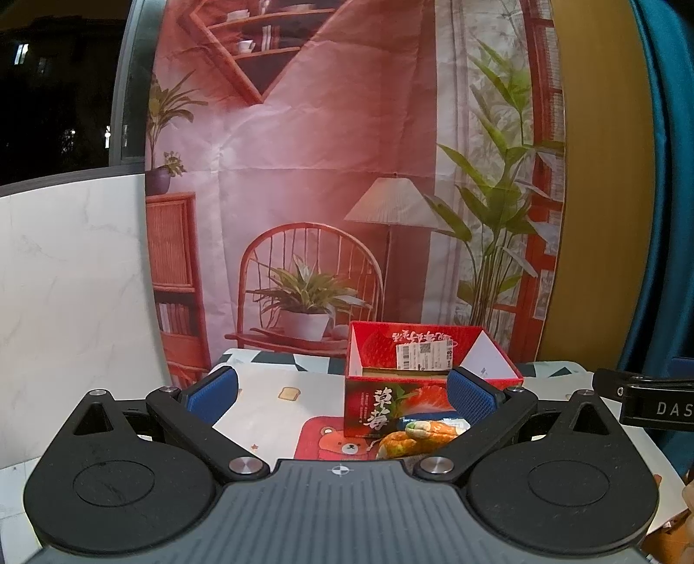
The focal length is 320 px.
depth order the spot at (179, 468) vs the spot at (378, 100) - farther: The spot at (378, 100)
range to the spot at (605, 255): 24.5 inches
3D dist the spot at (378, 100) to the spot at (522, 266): 22.1 inches
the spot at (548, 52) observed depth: 21.4 inches
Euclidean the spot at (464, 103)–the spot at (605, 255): 21.3 inches
